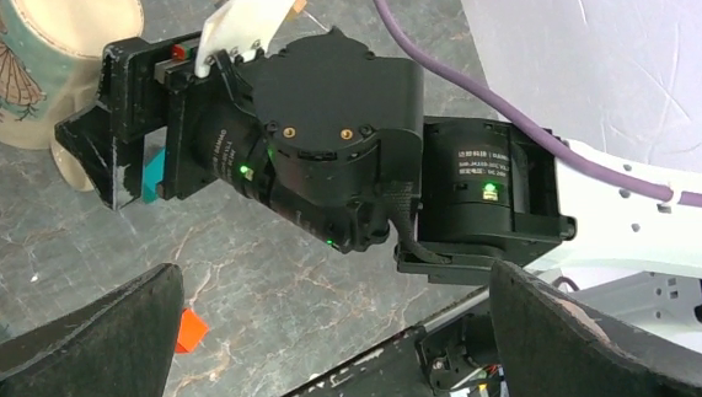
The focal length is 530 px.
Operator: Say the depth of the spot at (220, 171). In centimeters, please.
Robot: About 29.2 cm
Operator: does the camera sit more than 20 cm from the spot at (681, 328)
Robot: Yes
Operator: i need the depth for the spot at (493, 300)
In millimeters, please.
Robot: About 143 mm
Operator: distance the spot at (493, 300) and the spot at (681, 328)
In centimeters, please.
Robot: About 36.1 cm
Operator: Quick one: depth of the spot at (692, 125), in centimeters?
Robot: About 73.9 cm
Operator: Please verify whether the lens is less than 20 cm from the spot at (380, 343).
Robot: No
